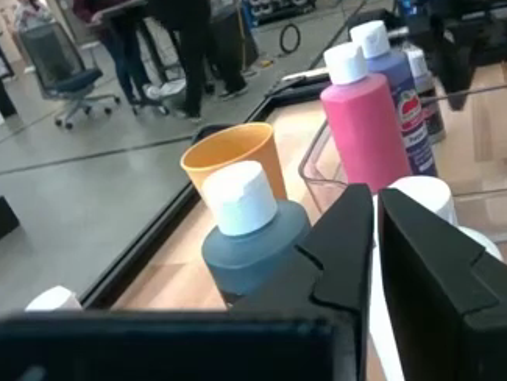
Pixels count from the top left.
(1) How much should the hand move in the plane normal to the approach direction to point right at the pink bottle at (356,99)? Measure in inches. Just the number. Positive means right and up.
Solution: 0.3, -1.9
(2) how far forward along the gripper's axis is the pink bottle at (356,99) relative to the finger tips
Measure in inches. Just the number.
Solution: 9.1
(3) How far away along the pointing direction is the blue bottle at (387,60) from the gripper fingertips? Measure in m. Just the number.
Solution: 0.292
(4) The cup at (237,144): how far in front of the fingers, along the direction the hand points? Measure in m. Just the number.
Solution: 0.323
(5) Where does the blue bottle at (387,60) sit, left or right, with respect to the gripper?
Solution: right
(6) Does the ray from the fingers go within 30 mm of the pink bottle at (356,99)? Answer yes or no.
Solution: No.
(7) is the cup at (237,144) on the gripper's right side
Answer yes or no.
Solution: No.
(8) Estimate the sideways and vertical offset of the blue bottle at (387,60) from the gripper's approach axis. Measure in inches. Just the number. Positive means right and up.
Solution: 1.4, -1.4
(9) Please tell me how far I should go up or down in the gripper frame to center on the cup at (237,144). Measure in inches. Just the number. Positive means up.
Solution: -4.8
